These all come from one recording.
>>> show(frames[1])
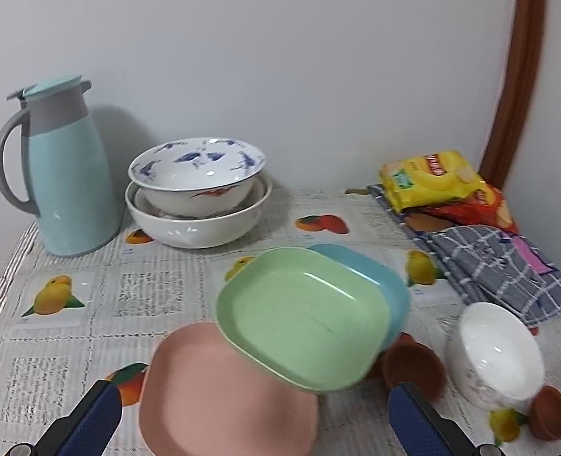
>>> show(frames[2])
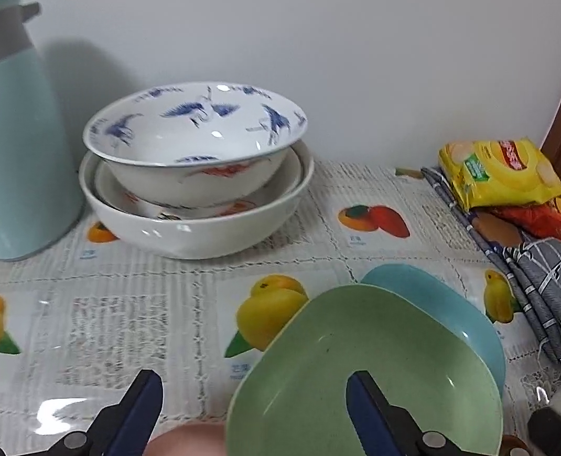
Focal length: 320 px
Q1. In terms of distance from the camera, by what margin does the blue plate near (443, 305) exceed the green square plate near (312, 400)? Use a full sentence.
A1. Relative to the camera, the blue plate near (443, 305) is deeper than the green square plate near (312, 400) by 9.1cm.

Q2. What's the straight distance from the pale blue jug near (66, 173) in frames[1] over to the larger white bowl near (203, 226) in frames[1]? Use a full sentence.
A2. The larger white bowl near (203, 226) in frames[1] lies at a distance from the pale blue jug near (66, 173) in frames[1] of about 18.9cm.

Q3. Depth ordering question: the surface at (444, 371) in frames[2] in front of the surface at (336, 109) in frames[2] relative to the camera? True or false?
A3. True.

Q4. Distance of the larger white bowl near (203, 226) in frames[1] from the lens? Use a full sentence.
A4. The larger white bowl near (203, 226) in frames[1] appears at a camera distance of 35.4cm.

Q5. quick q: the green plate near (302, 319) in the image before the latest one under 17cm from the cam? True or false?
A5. False.

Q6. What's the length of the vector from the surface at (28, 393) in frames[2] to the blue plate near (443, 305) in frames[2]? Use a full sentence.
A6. The vector from the surface at (28, 393) in frames[2] to the blue plate near (443, 305) in frames[2] has a length of 32.1cm.

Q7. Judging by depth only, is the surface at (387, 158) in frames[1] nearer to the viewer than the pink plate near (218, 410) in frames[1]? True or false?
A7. False.

